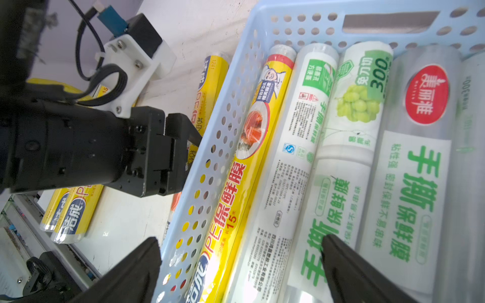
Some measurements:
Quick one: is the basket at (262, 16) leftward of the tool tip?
Nope
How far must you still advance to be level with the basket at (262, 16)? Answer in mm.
The basket at (262, 16) is 171 mm ahead.
